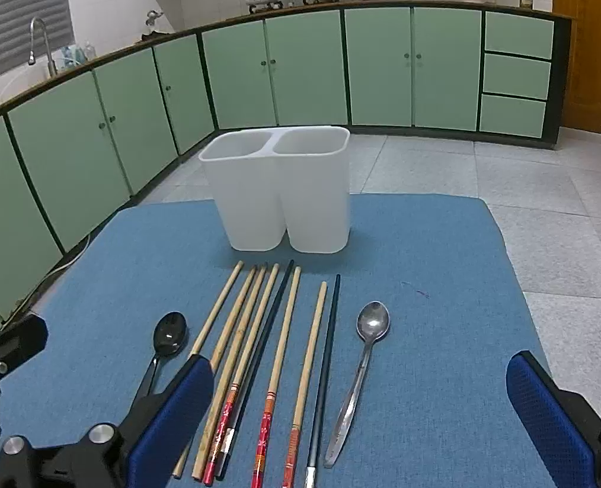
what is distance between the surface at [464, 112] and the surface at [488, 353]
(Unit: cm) 184.1 cm
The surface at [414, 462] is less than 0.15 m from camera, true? no
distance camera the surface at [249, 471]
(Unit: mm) 220 mm
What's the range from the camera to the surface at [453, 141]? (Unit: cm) 183.9 cm
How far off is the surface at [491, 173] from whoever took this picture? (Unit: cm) 151.1 cm
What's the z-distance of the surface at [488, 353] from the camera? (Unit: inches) 10.3 in
